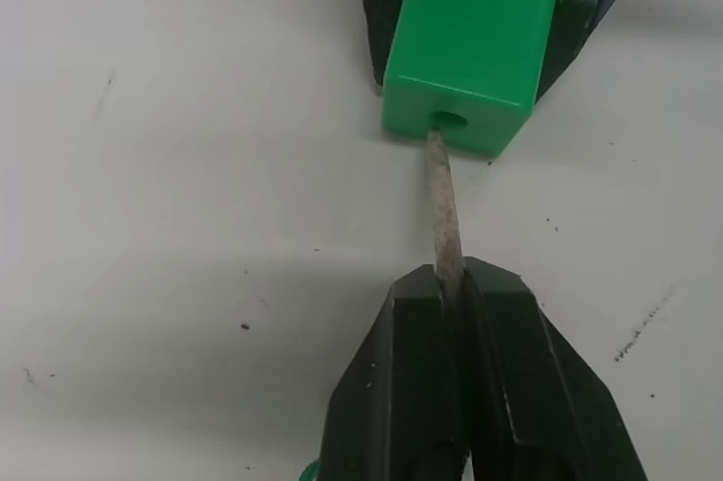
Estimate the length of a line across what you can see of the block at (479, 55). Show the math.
Physical span ≈ 2.9 cm
Opposite edges: (394, 35), (540, 70)
Apparent span = √((540 − 394)² + (70 − 35)²) = 150 px
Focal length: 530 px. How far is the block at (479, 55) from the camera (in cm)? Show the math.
Distance from the camera = focal length × physical span ÷ apparent span = 530 × 2.9 ÷ 150 = 10.2 cm
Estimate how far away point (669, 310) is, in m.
0.119
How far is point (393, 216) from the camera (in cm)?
12.0
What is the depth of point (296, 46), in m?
0.130
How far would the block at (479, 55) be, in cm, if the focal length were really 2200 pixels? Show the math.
Distance from the camera = focal length × physical span ÷ apparent span = 2200 × 2.9 ÷ 150 = 42.5 cm
